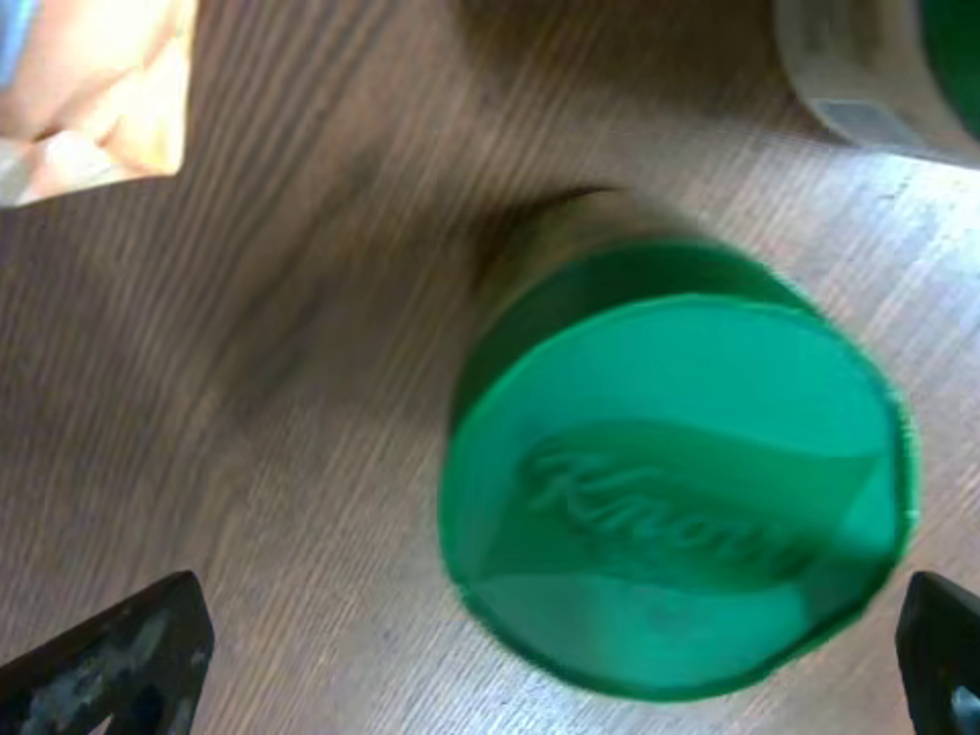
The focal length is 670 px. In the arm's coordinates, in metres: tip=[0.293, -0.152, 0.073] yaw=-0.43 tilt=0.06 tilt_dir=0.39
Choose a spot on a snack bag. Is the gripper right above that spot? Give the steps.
Snack bag: at (47, 74)
Spot straight below the gripper: (560, 608)
Gap right in the picture ≈ -0.083 m
Gap up in the picture ≈ 0.072 m
Picture right, in the arm's axes = (cos(yaw), sin(yaw)) = (cos(-0.43), sin(-0.43)) = (0.909, -0.417)
Picture up, in the arm's axes = (-sin(yaw), cos(yaw)) = (0.417, 0.909)
Move = gap right × picture right + gap up × picture up = -0.083 × (0.909, -0.417) + 0.072 × (0.417, 0.909) = (-0.045, 0.100) m
Target = tip + move = (0.293, -0.152) + (-0.045, 0.100) = (0.248, -0.052) m
Length of the move = √((-0.045)² + 0.100²) = 0.110 m
Lined up (within 0.02 m)? 0.110 ≥ 0.02, so no
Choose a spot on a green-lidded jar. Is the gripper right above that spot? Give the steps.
Green-lidded jar: at (678, 482)
Spot straight below the gripper: (560, 608)
Gap right in the picture ≈ 0.016 m
Gap up in the picture ≈ 0.020 m
Picture right, in the arm's axes = (cos(yaw), sin(yaw)) = (cos(-0.43), sin(-0.43)) = (0.909, -0.417)
Picture up, in the arm's axes = (-sin(yaw), cos(yaw)) = (0.417, 0.909)
Move = gap right × picture right + gap up × picture up = 0.016 × (0.909, -0.417) + 0.020 × (0.417, 0.909) = (0.023, 0.012) m
Target = tip + move = (0.293, -0.152) + (0.023, 0.012) = (0.316, -0.140) m
Length of the move = √(0.023² + 0.012²) = 0.026 m
Lined up (within 0.02 m)? 0.026 ≥ 0.02, so no
